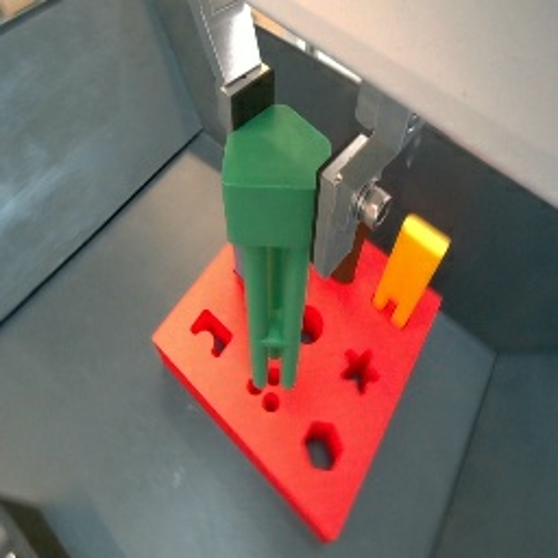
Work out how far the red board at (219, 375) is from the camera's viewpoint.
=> 0.344 meters
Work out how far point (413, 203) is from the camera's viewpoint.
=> 0.397 meters
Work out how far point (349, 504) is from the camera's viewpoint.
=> 0.299 meters
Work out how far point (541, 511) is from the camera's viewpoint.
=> 0.287 meters
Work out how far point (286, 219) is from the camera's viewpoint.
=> 0.141 meters
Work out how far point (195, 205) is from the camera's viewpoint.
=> 0.499 meters
